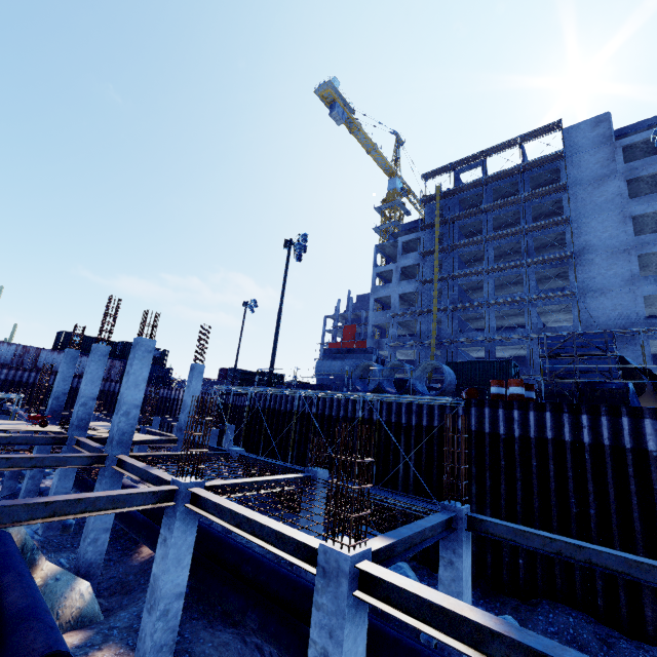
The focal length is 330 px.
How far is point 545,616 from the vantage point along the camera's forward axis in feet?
31.9

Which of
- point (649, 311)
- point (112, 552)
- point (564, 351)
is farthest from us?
point (649, 311)

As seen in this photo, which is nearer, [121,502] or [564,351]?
[121,502]

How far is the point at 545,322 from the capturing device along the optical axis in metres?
39.8

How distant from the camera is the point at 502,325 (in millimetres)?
42719

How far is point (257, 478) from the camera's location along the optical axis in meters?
9.99

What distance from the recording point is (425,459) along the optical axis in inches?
542

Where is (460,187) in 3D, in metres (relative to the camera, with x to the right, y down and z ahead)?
(16.80, -17.98, 41.84)

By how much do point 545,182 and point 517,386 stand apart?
37.9m

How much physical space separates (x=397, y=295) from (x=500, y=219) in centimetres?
1544

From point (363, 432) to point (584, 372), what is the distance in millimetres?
10788

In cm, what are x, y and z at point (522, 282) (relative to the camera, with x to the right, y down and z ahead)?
(2299, -543, 3903)

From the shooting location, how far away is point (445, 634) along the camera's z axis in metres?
4.06

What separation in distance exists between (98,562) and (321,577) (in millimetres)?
9984

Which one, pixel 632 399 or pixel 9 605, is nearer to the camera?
pixel 9 605

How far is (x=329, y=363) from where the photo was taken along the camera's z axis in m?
22.8

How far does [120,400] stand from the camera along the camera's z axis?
1176cm

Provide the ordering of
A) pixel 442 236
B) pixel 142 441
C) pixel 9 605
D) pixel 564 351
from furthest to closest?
pixel 442 236 > pixel 142 441 > pixel 564 351 > pixel 9 605

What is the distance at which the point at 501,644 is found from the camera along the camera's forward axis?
3.71m

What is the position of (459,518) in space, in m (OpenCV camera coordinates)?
(3.37, 4.90, 8.46)

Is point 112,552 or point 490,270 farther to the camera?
point 490,270

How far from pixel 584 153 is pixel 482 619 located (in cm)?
4577

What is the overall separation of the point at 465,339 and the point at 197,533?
3222 cm
